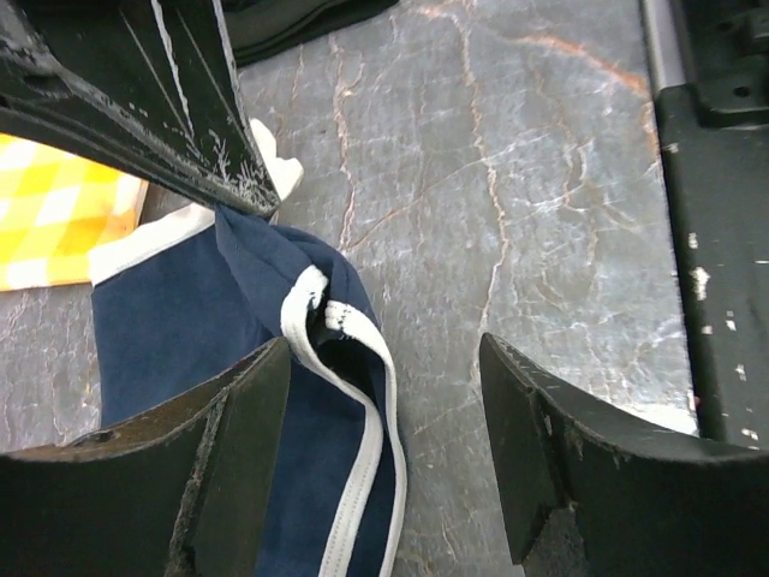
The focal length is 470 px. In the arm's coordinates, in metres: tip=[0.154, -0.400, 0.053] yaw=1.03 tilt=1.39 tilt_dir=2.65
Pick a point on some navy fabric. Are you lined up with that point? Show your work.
Navy fabric: pixel (188, 311)
Going straight down, the gripper lands at: (396, 363)
Error right in the image ≈ -0.098 m
Error up in the image ≈ 0.038 m
Image right, in the arm's axes = (cos(yaw), sin(yaw)) = (cos(1.03), sin(1.03)) = (0.515, 0.857)
Image up, in the arm's axes = (-sin(yaw), cos(yaw)) = (-0.857, 0.515)
Move = error right × image right + error up × image up = -0.098 × (0.515, 0.857) + 0.038 × (-0.857, 0.515) = (-0.083, -0.064) m
Goal = tip + move = (0.154, -0.400) + (-0.083, -0.064) = (0.071, -0.464) m
Length of the move = √((-0.083)² + (-0.064)²) = 0.105 m
Lined up (within 0.02 m)? 0.105 ≥ 0.02, so no
